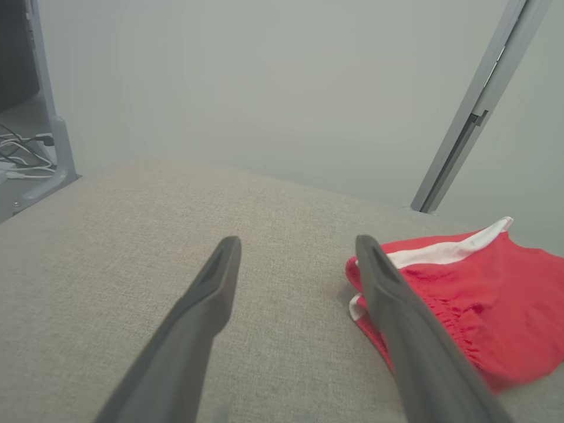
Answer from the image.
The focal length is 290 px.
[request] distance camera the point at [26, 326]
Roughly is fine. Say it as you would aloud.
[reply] Eighteen centimetres.
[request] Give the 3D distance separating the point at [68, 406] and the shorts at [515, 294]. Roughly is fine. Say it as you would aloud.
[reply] Thirty-three centimetres.
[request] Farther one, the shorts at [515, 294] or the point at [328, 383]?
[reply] The shorts at [515, 294].
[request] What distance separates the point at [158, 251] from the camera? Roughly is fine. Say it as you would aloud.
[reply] Twenty-five centimetres.
